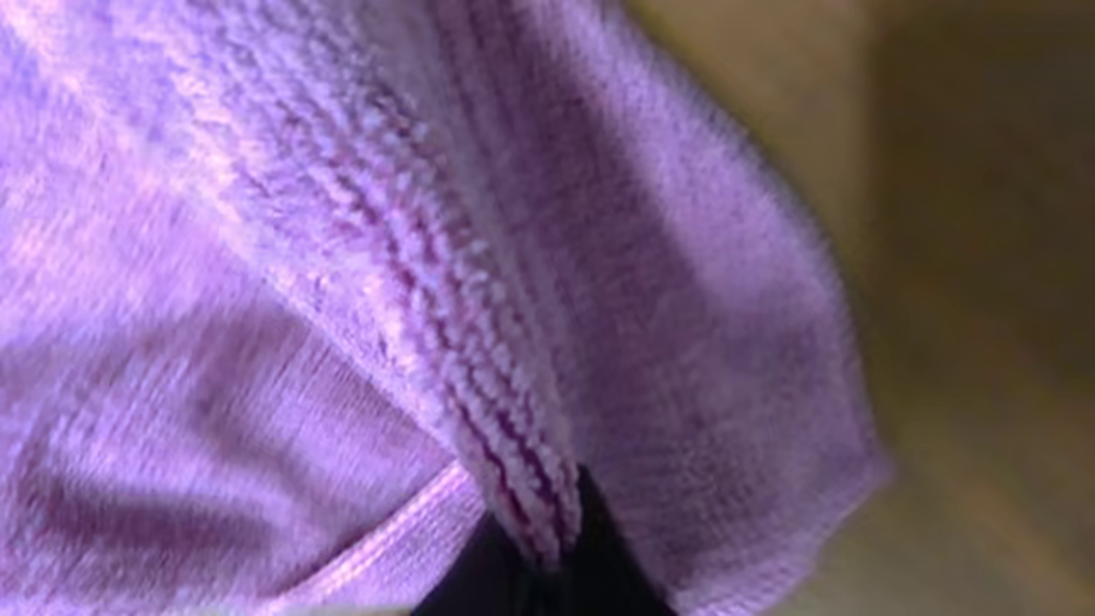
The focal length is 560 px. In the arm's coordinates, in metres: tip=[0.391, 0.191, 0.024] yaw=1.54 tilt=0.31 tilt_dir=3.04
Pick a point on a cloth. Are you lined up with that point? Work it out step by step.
Cloth: at (416, 267)
Spot straight below the gripper: (539, 445)
Gap right in the picture ~ -0.022 m
Gap up in the picture ~ 0.041 m
Picture right, in the arm's axes = (cos(yaw), sin(yaw)) = (cos(1.54), sin(1.54)) = (0.031, 1.000)
Picture up, in the arm's axes = (-sin(yaw), cos(yaw)) = (-1.000, 0.031)
Move = gap right * picture right + gap up * picture up = -0.022 * (0.031, 1.000) + 0.041 * (-1.000, 0.031) = (-0.042, -0.021) m
Goal = tip + move = (0.391, 0.191) + (-0.042, -0.021) = (0.349, 0.170) m
Length of the move = sqrt((-0.042)**2 + (-0.021)**2) = 0.047 m
Lined up (within 0.02 m)? 0.047 >= 0.02, so no
